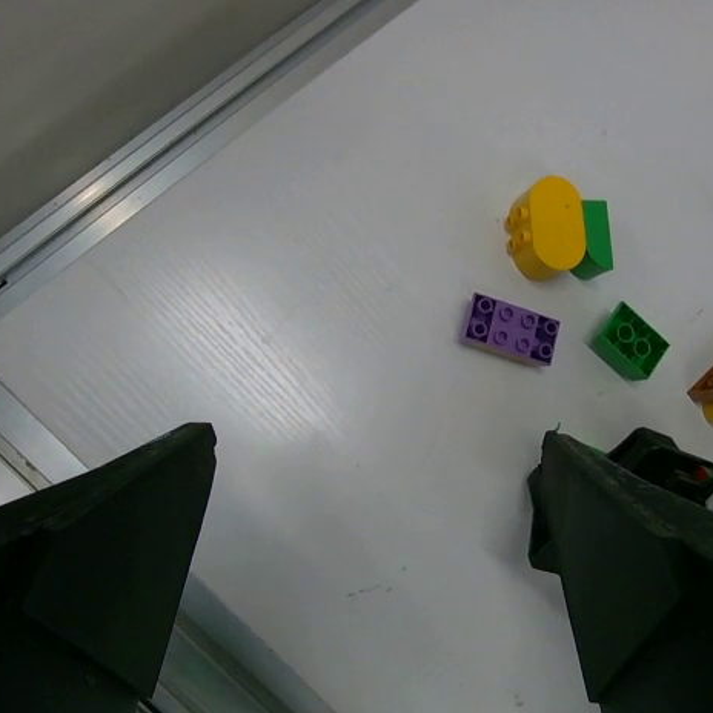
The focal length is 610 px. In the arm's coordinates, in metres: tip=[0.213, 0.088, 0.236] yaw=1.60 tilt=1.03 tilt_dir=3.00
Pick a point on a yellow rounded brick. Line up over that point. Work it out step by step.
Yellow rounded brick: pixel (546, 246)
Where the gripper would land: (286, 446)
Error right in the picture ≈ 0.157 m
Error up in the picture ≈ 0.129 m
Picture right, in the arm's axes = (cos(yaw), sin(yaw)) = (cos(1.60), sin(1.60)) = (-0.029, 1.000)
Picture up, in the arm's axes = (-sin(yaw), cos(yaw)) = (-1.000, -0.029)
Move = error right · picture right + error up · picture up = 0.157 · (-0.029, 1.000) + 0.129 · (-1.000, -0.029) = (-0.134, 0.153) m
Target = tip + move = (0.213, 0.088) + (-0.134, 0.153) = (0.079, 0.241) m
Distance to move = √((-0.134)² + 0.153²) = 0.203 m
Already lined up (within 0.02 m)? 0.203 ≥ 0.02, so no
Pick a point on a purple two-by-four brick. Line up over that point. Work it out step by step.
Purple two-by-four brick: pixel (501, 329)
Where the gripper would land: (286, 446)
Error right in the picture ≈ 0.131 m
Error up in the picture ≈ 0.076 m
Picture right, in the arm's axes = (cos(yaw), sin(yaw)) = (cos(1.60), sin(1.60)) = (-0.029, 1.000)
Picture up, in the arm's axes = (-sin(yaw), cos(yaw)) = (-1.000, -0.029)
Move = error right · picture right + error up · picture up = 0.131 · (-0.029, 1.000) + 0.076 · (-1.000, -0.029) = (-0.080, 0.129) m
Target = tip + move = (0.213, 0.088) + (-0.080, 0.129) = (0.133, 0.217) m
Distance to move = √((-0.080)² + 0.129²) = 0.152 m
Already lined up (within 0.02 m)? 0.152 ≥ 0.02, so no
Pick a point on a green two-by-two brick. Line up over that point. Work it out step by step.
Green two-by-two brick: pixel (598, 261)
Where the gripper would land: (286, 446)
Error right in the picture ≈ 0.196 m
Error up in the picture ≈ 0.123 m
Picture right, in the arm's axes = (cos(yaw), sin(yaw)) = (cos(1.60), sin(1.60)) = (-0.029, 1.000)
Picture up, in the arm's axes = (-sin(yaw), cos(yaw)) = (-1.000, -0.029)
Move = error right · picture right + error up · picture up = 0.196 · (-0.029, 1.000) + 0.123 · (-1.000, -0.029) = (-0.129, 0.192) m
Target = tip + move = (0.213, 0.088) + (-0.129, 0.192) = (0.084, 0.280) m
Distance to move = √((-0.129)² + 0.192²) = 0.231 m
Already lined up (within 0.02 m)? 0.231 ≥ 0.02, so no
